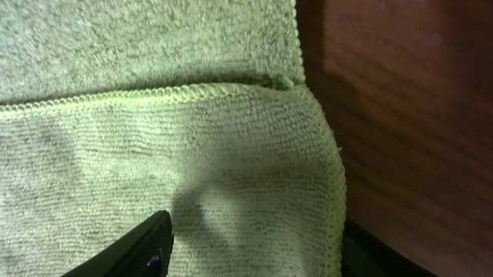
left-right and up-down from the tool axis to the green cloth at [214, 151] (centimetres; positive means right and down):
(-1, -3)
